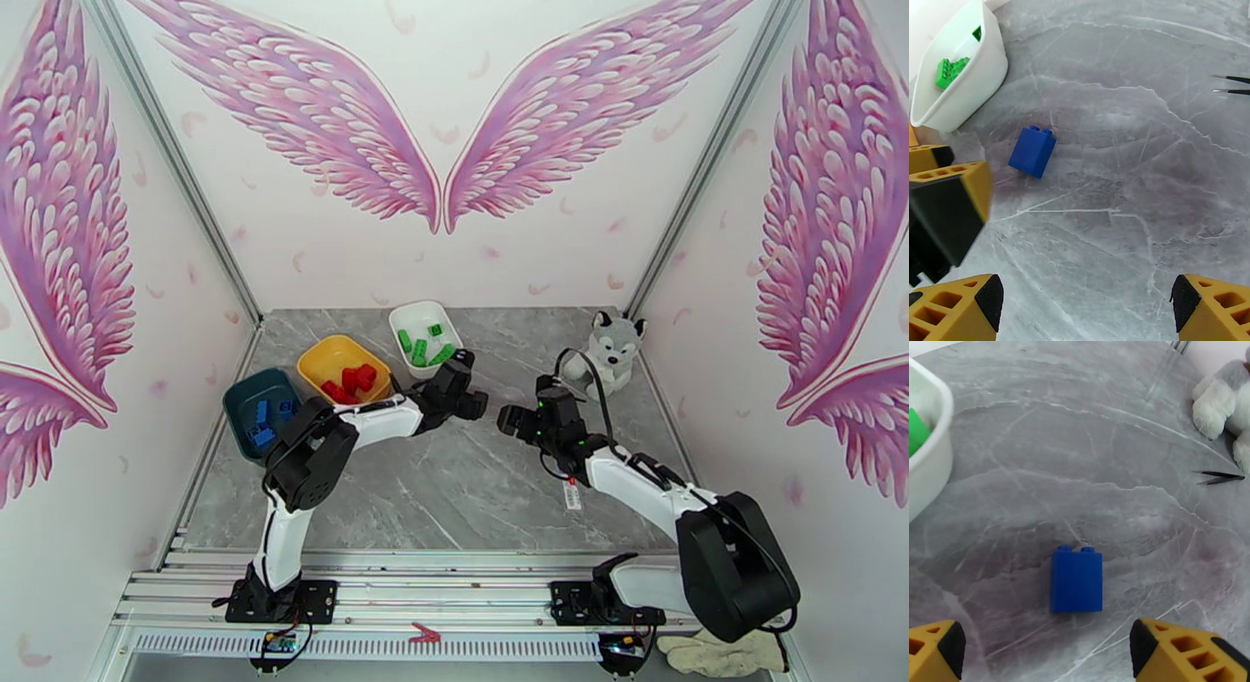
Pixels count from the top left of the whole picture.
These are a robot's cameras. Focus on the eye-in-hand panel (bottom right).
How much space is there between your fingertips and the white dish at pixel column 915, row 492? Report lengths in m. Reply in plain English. Estimated at 0.111 metres.
